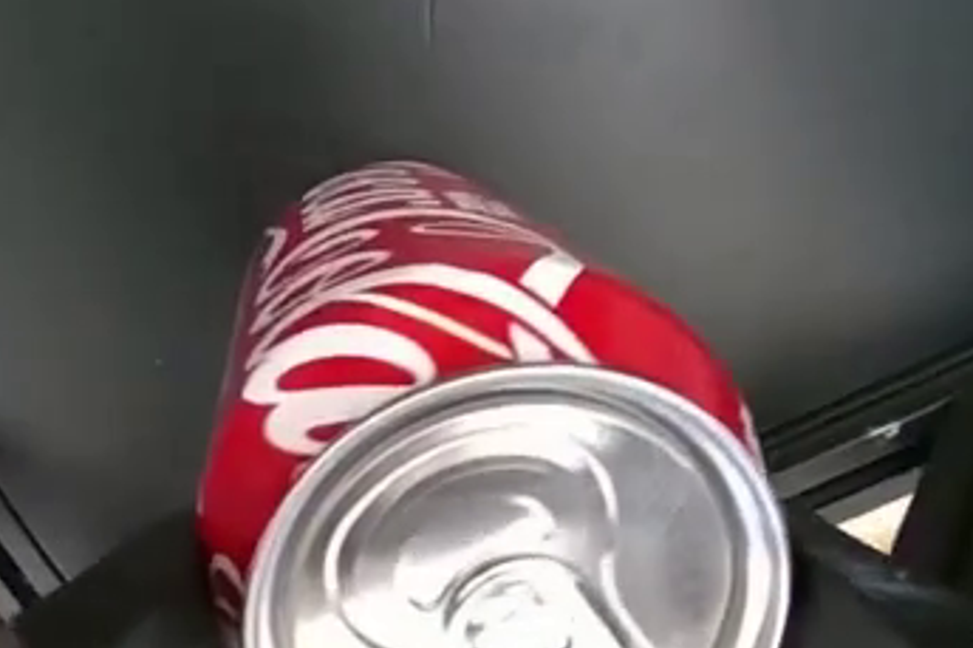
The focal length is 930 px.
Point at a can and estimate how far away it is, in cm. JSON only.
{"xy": [490, 516], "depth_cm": 8.4}
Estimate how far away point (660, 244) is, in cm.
19.8
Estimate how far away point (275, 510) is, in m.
0.083
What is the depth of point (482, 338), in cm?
8.4
